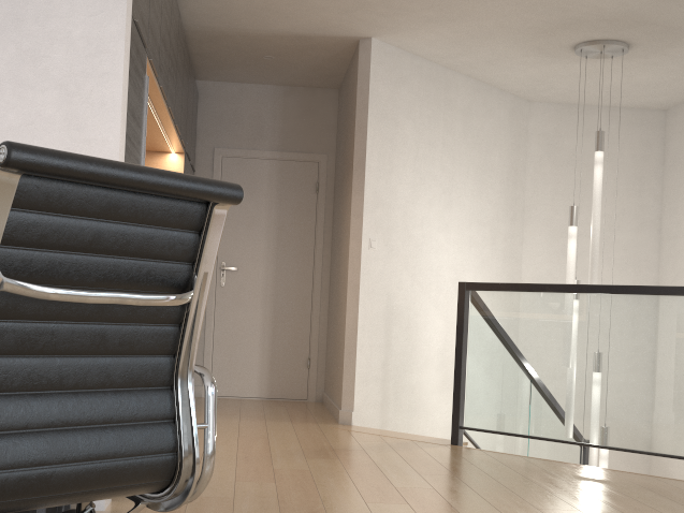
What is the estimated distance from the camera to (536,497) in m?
4.21

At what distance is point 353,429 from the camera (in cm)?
630

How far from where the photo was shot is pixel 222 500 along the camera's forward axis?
12.3 feet

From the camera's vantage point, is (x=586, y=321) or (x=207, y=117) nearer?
(x=586, y=321)

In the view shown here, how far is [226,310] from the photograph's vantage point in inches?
319

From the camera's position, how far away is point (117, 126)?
11.6 feet

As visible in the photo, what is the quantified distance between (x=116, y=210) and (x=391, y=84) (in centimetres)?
554

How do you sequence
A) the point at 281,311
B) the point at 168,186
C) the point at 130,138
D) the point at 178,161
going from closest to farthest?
the point at 168,186, the point at 130,138, the point at 178,161, the point at 281,311

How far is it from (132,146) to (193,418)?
245 cm

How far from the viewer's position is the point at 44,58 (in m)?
3.53

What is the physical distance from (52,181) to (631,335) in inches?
169

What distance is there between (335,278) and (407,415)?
50.5 inches

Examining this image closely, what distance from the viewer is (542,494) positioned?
14.1 ft

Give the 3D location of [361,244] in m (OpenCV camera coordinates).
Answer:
(0.13, -0.08, 6.63)

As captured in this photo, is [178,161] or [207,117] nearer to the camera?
[178,161]

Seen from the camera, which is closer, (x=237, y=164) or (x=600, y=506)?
(x=600, y=506)

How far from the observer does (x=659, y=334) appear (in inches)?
200

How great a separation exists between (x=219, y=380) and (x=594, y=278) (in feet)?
10.8

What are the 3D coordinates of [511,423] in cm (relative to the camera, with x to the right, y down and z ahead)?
(100, 98, 559)

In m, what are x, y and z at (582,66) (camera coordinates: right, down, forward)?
(1.79, -1.41, 7.23)

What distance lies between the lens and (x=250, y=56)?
7.34 metres

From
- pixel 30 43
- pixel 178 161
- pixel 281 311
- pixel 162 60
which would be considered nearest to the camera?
pixel 30 43

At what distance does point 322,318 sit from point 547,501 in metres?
4.22
